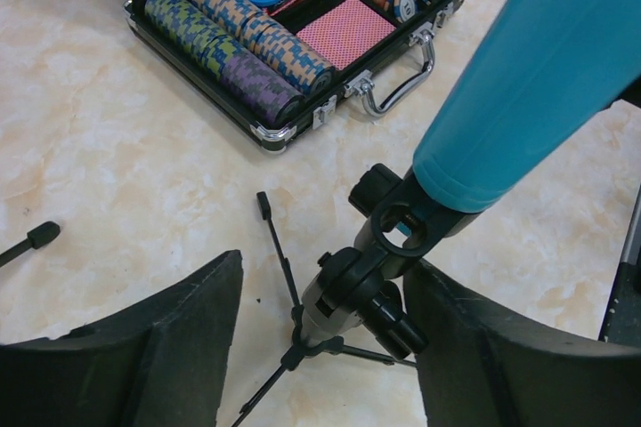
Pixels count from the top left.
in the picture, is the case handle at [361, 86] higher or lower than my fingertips The case handle at [361, 86] is higher in the picture.
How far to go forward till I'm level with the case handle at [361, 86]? Around 22.7 cm to go.
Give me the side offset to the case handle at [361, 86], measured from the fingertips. Around 3.7 cm to the right.
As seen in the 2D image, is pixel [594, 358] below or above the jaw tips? In the 2D image, pixel [594, 358] is below the jaw tips.
